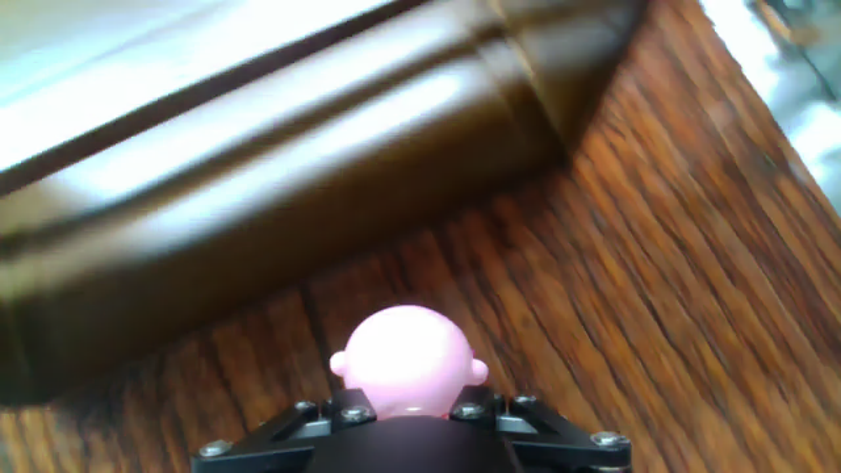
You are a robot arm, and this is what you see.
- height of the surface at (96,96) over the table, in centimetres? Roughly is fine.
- 24 cm.
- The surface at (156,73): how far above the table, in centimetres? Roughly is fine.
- 25 cm.
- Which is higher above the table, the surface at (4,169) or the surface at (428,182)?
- The surface at (4,169).
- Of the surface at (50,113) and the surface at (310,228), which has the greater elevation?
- The surface at (50,113).
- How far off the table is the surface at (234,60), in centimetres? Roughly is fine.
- 25 cm.
